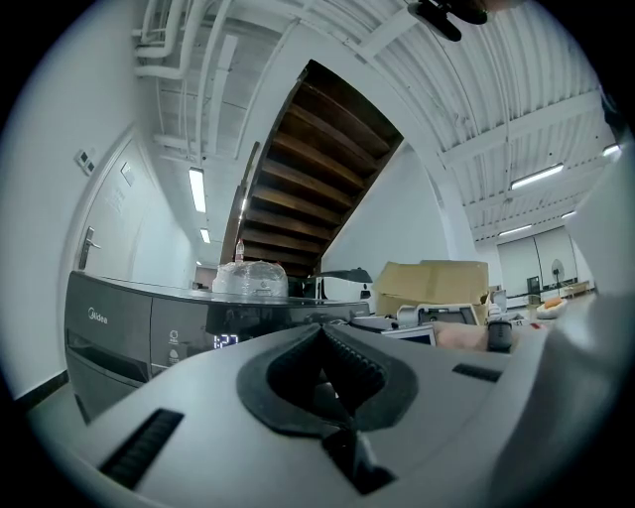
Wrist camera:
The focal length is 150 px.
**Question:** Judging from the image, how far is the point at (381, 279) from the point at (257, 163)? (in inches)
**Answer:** ~53.9 in

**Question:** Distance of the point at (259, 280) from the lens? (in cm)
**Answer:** ~102.4 cm

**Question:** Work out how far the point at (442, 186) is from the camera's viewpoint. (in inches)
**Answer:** ~67.0 in

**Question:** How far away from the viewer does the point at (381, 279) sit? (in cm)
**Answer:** ~83.2 cm

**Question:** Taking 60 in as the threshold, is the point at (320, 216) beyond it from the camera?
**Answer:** yes

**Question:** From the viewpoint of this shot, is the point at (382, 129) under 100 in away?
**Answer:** yes

